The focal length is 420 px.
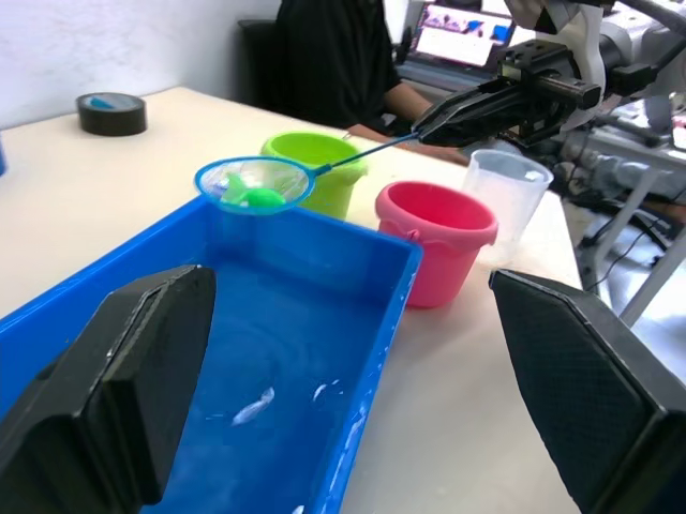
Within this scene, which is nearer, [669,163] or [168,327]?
[168,327]

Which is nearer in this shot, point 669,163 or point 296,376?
point 296,376

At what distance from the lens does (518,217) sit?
0.467 metres

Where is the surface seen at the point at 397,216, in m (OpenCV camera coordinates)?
(0.049, -0.035, 0.364)

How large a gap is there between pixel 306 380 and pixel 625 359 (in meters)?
0.252

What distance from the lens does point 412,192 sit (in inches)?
17.02

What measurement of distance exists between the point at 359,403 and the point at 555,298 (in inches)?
6.02

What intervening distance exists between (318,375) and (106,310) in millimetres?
245

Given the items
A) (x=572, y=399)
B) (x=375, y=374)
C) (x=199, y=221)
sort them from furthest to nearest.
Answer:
(x=199, y=221) > (x=375, y=374) > (x=572, y=399)

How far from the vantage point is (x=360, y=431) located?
199 millimetres

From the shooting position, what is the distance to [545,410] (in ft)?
0.253

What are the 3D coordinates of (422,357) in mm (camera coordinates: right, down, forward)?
(67, 81, 341)

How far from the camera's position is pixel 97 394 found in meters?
0.055

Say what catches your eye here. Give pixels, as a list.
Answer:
- clear cup (509,199)

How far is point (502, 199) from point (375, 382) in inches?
12.18

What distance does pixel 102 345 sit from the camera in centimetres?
6.1

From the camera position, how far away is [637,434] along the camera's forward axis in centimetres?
5.7

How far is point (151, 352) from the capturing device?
6.3 cm
